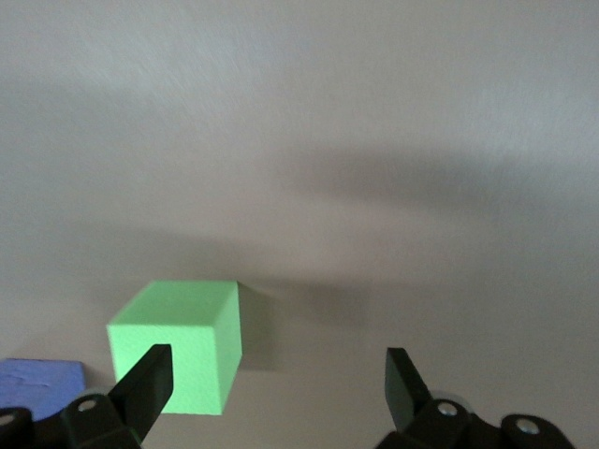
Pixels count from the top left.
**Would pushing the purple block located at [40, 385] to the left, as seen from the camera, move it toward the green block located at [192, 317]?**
no

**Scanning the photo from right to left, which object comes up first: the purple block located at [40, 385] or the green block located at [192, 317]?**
the green block

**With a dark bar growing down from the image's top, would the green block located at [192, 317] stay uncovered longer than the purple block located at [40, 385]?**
no

